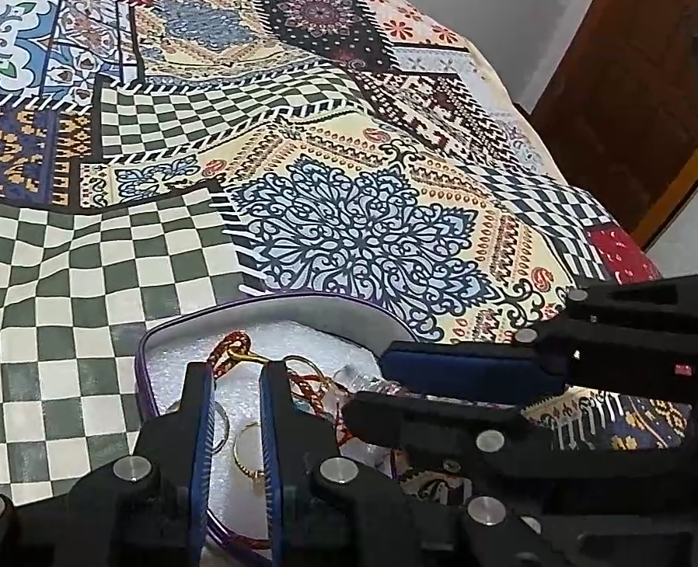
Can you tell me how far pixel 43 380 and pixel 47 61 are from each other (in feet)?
0.916

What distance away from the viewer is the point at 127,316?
17.5 cm

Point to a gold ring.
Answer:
[249, 450]

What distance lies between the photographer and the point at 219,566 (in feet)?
0.451

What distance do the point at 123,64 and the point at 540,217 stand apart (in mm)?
348

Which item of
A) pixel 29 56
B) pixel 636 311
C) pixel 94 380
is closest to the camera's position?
pixel 636 311

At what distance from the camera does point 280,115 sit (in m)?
0.300

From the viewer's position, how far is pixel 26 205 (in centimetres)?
20.2

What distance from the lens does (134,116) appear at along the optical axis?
0.313m

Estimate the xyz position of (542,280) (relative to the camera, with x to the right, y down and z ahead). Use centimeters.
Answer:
(10.1, -0.1, 23.5)

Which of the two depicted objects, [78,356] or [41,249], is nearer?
[78,356]

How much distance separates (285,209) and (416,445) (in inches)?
5.70

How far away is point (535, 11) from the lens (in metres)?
1.693

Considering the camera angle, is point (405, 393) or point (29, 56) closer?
point (405, 393)

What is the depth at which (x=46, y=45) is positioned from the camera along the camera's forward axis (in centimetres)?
28.6

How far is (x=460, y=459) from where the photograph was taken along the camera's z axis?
11.1 cm

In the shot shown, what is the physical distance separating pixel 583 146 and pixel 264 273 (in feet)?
6.632

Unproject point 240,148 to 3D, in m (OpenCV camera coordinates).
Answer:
(-0.063, -0.080, 0.271)
